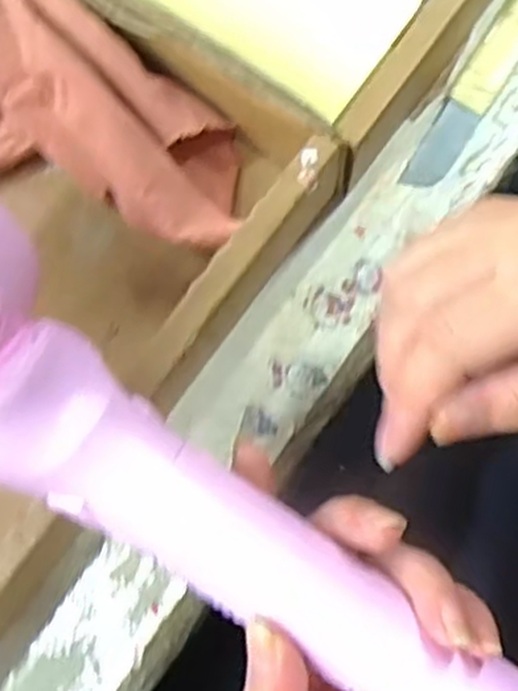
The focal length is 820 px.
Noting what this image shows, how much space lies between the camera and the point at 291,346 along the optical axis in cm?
34.9

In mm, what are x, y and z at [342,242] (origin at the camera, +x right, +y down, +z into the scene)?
(37, -46, 358)

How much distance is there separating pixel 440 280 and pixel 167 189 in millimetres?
126

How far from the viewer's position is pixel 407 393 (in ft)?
0.809

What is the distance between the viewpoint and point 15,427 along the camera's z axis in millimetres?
246

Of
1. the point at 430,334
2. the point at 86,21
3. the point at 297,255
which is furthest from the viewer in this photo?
the point at 297,255

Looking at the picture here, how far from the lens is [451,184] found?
0.361 metres

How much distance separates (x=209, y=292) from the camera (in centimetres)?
30.0

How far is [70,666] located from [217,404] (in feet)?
0.381

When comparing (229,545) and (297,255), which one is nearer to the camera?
(229,545)

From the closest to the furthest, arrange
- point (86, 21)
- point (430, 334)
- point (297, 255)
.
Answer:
point (430, 334) < point (86, 21) < point (297, 255)

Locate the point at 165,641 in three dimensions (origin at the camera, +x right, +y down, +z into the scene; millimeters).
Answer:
(-37, 117, 337)

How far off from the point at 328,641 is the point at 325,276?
154mm

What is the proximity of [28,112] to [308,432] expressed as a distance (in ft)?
0.595

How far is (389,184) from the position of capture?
0.361 metres

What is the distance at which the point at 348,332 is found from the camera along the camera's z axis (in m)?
0.349

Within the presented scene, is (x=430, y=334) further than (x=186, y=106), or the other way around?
(x=186, y=106)

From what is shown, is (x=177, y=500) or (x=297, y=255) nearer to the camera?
(x=177, y=500)

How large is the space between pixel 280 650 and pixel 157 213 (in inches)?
6.41

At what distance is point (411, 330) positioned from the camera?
24.8cm

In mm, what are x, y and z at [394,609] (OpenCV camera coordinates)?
(43, 83, 265)

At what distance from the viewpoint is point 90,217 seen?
358mm

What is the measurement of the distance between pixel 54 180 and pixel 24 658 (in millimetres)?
199
